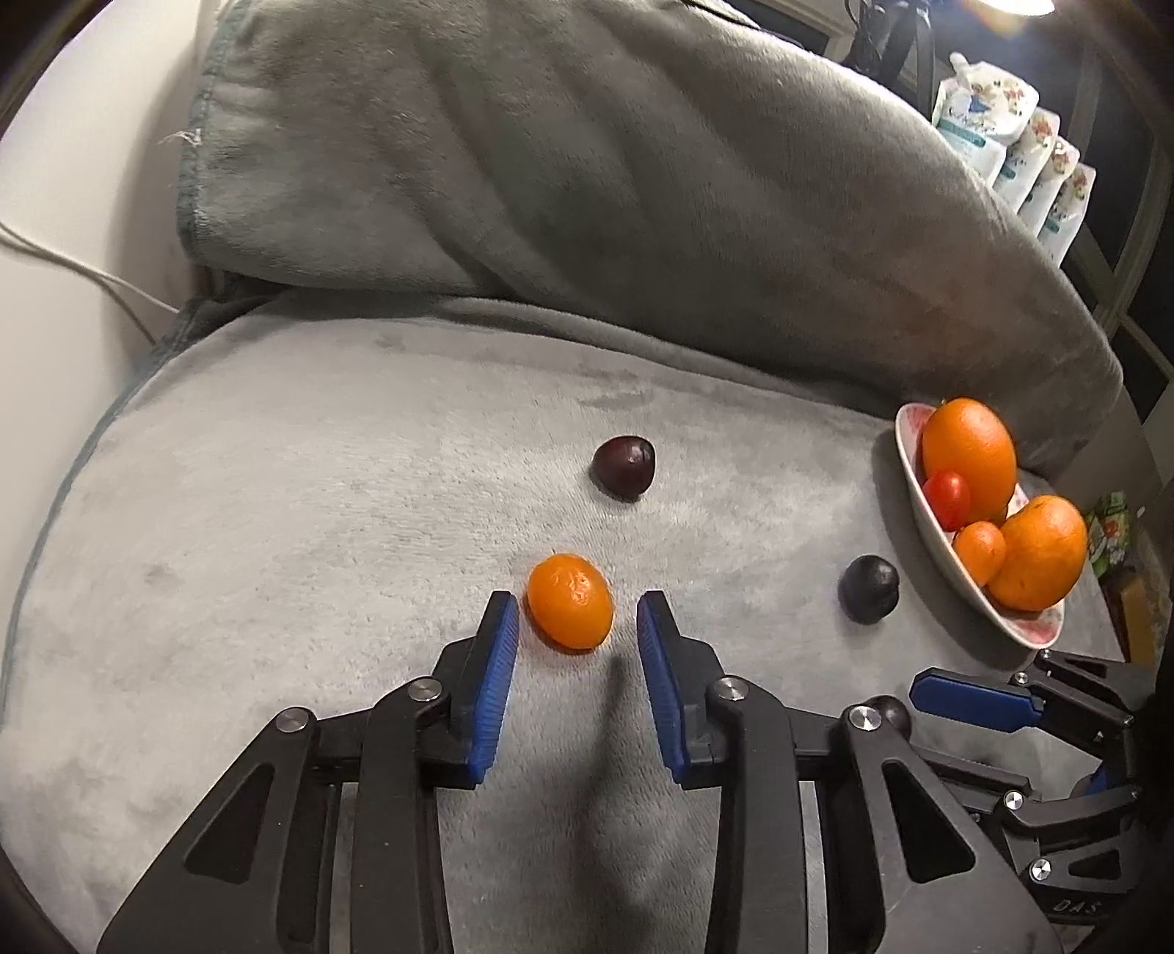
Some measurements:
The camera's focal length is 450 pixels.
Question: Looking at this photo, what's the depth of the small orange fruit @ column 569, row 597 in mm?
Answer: 123

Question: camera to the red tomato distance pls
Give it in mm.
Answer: 179

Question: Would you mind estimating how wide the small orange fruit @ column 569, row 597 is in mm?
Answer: 24

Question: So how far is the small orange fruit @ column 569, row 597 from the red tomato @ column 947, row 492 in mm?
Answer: 207

